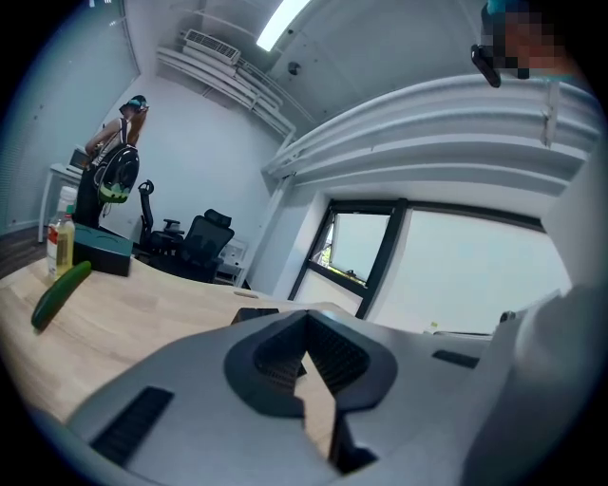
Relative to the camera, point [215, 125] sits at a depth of 5ft.
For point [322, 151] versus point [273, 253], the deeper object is point [273, 253].
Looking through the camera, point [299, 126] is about 7ft away.
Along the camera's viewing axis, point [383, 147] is 3ft out.
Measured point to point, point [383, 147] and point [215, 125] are 8ft apart.
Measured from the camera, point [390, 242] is 4ft away.
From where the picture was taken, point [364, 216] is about 5ft away.
